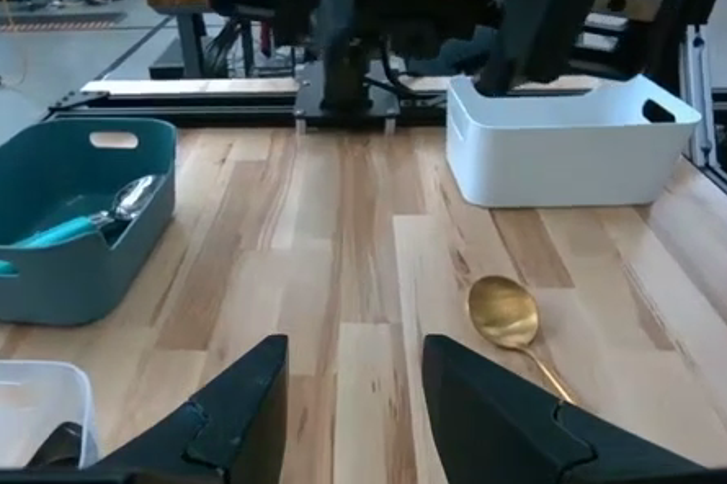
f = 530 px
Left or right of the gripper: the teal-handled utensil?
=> left
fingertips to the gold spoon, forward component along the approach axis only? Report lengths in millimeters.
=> 241
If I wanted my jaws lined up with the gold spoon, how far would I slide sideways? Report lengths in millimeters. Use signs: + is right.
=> +119
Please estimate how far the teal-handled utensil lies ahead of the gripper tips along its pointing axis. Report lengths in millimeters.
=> 361
